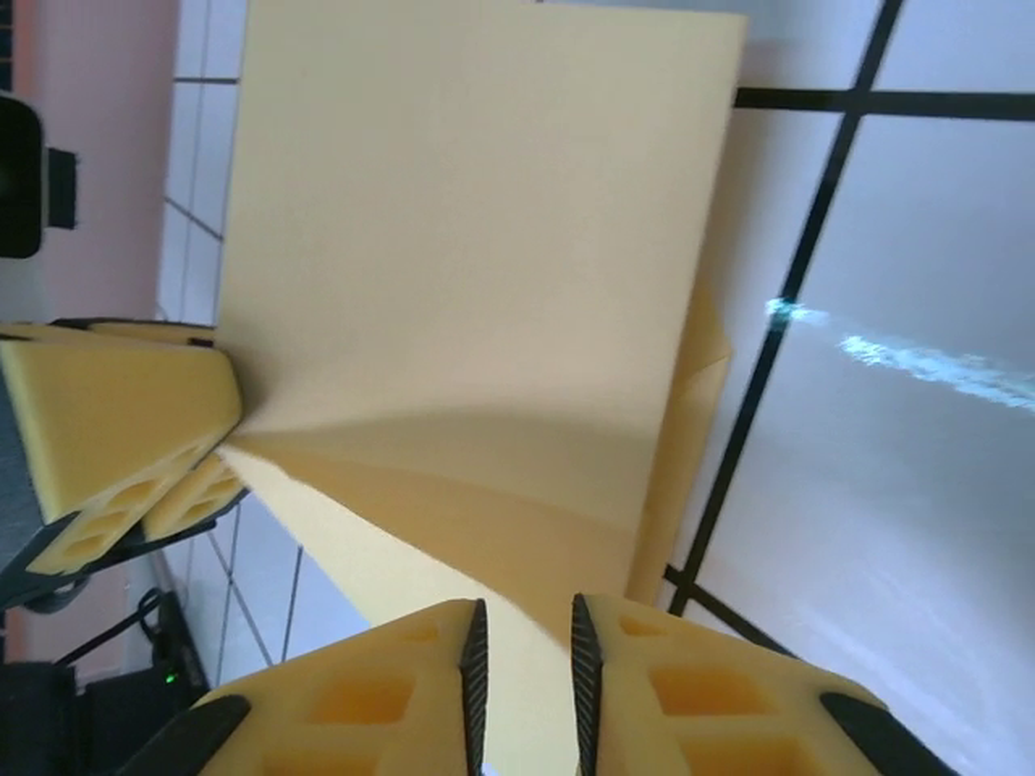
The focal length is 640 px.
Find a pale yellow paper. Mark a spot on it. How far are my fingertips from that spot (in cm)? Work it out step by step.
Where the fingertips would meet: pixel (531, 630), depth ≈ 9.3 cm
Pale yellow paper: pixel (473, 185), depth ≈ 12.3 cm
Forward = object depth − fingertip depth = 12.3 − 9.3 = 3.0 cm
Right of the fingertips ≈ -1.1 cm
Down from the fingertips ≈ -7.5 cm
Straight-line distance = √(forward² + right² + down²) = √(3.0² + (-1.1)² + (-7.5)²) = 8.2 cm
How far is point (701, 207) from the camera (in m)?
0.118
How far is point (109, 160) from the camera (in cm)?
57.2
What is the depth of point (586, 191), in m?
0.120
